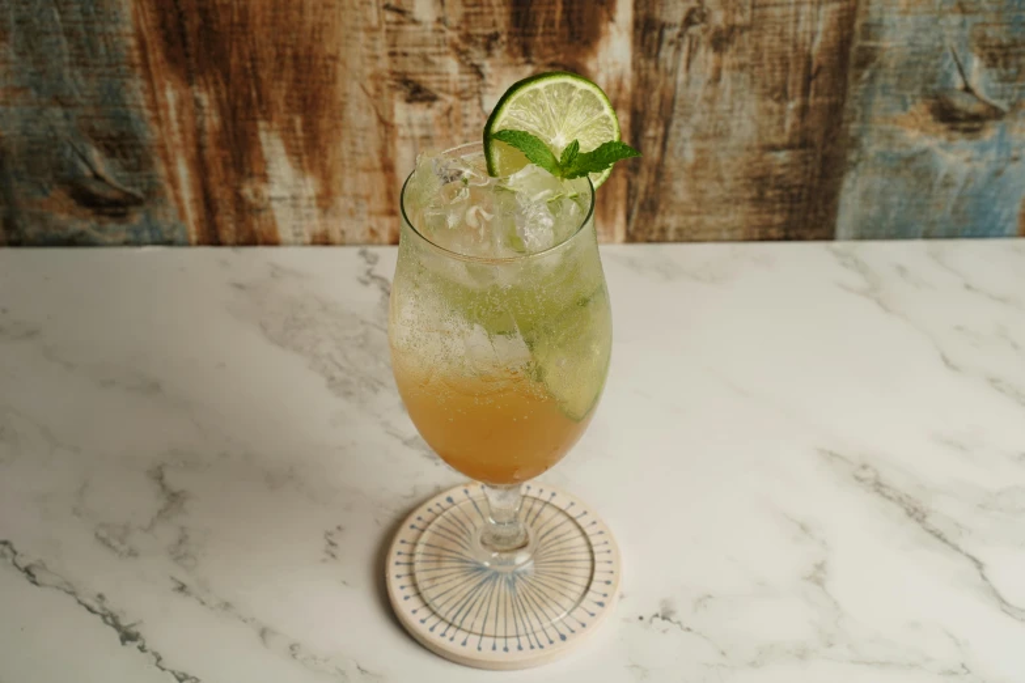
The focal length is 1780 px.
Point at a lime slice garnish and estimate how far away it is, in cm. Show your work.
Location: (550, 119)
Edge pixels: (485, 134), (611, 106)
Apparent size = √((611 − 485)² + (134 − 106)²) = 129 px
True size ≈ 4.8 cm
Distance = focal length × true size ÷ apparent size = 1780 × 4.8 ÷ 129 = 66.2 cm
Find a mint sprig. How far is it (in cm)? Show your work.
Location: (568, 156)
Edge pixels: (495, 139), (638, 156)
Apparent size = √((638 − 495)² + (156 − 139)²) = 144 px
True size ≈ 5.2 cm
Distance = focal length × true size ÷ apparent size = 1780 × 5.2 ÷ 144 = 64.3 cm
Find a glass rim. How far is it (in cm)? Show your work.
Location: (491, 258)
Edge pixels: (399, 208), (580, 232)
Apparent size = √((580 − 399)² + (232 − 208)²) = 183 px
True size ≈ 6.7 cm
Distance = focal length × true size ÷ apparent size = 1780 × 6.7 ÷ 183 = 65.2 cm
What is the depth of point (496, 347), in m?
0.642
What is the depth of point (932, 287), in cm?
86.7
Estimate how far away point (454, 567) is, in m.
0.725
